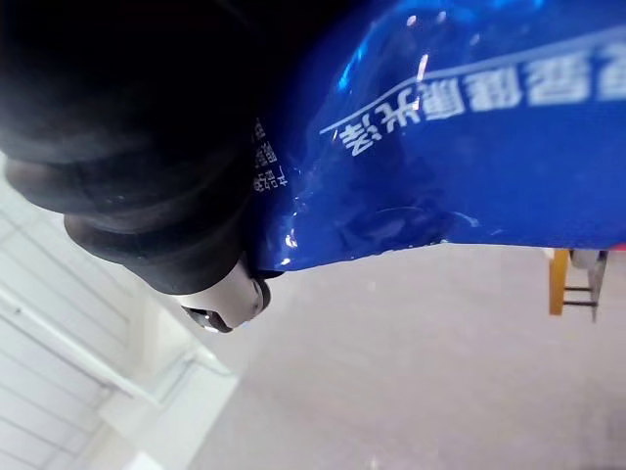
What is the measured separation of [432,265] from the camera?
607 mm

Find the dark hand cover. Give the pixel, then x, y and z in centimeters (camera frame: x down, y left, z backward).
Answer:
[127,147], at (-1.5, 2.8, -4.6)

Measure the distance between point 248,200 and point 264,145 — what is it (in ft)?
0.045

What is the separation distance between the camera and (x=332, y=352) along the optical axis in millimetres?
1058

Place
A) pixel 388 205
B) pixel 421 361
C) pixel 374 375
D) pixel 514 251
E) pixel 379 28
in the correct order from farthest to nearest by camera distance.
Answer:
pixel 374 375, pixel 421 361, pixel 514 251, pixel 388 205, pixel 379 28

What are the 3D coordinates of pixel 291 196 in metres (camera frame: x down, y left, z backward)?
(-0.011, 0.003, -0.068)

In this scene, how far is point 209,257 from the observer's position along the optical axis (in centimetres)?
7.2

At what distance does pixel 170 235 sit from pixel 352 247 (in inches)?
1.68

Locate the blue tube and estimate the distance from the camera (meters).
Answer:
[440, 147], 0.055 meters

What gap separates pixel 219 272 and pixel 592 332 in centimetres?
73.3

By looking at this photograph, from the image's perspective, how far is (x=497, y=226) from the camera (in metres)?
0.063

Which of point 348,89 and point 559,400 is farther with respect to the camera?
point 559,400

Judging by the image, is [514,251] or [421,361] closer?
[514,251]

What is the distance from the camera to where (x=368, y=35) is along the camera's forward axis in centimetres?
4.7

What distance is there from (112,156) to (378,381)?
117.7 centimetres

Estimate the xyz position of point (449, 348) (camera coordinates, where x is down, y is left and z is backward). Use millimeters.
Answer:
(262, -369, -761)

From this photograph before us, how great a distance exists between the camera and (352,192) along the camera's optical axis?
0.212 ft

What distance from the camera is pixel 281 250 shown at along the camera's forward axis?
80 millimetres

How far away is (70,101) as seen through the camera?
0.131 feet
